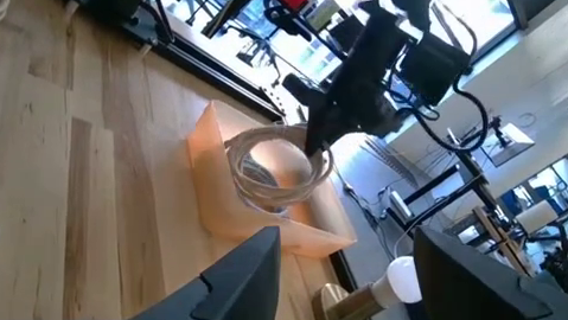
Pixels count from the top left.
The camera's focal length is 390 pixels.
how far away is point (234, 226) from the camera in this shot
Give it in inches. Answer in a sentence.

The distance from the camera to point (234, 226) comes out to 19.2 in.

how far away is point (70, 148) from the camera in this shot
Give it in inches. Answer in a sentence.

The distance from the camera to point (70, 148) comes out to 15.8 in.

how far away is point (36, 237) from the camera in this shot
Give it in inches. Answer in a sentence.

The distance from the camera to point (36, 237) comes out to 12.5 in.

